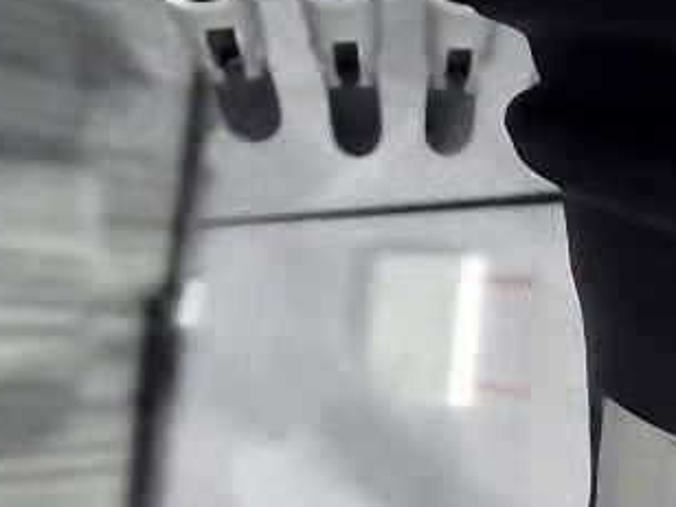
Operator: Compare point column 479, row 47 with point column 273, row 257: which one is closer to the camera? Reply in plain English.
Robot: Closer: point column 479, row 47
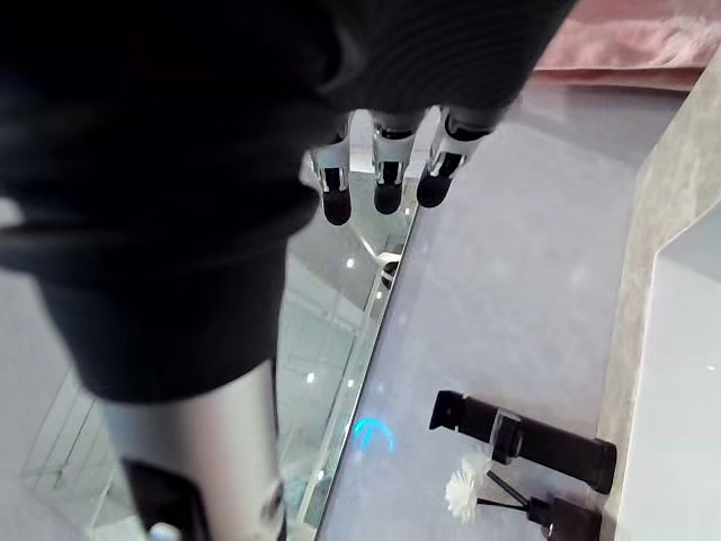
Operator: Compare point column 437, row 380 with point column 392, row 72: which one is closer to the camera? Reply in plain English.
Robot: Closer: point column 392, row 72
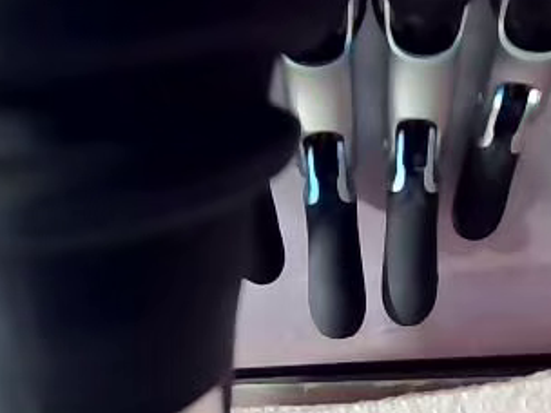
Operator: Compare point column 214, row 192 with point column 334, row 156: which one is closer to the camera? Reply in plain English.
Robot: Closer: point column 214, row 192
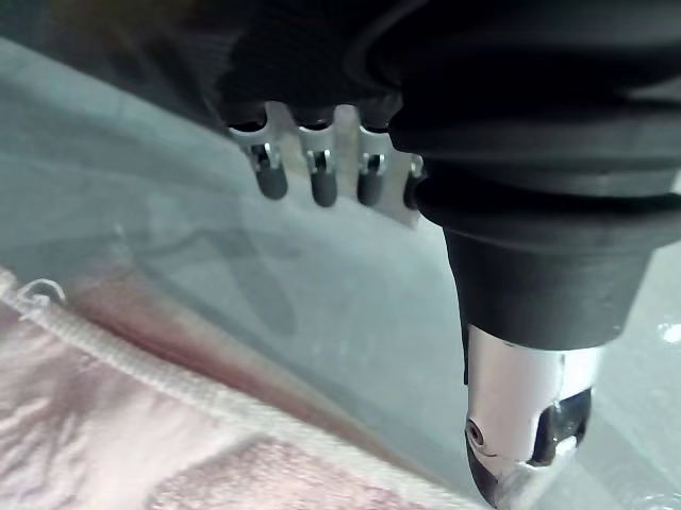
Operator: Compare point column 343, row 92 with point column 507, row 386: which one is closer to the camera? Reply in plain English.
Robot: Closer: point column 507, row 386
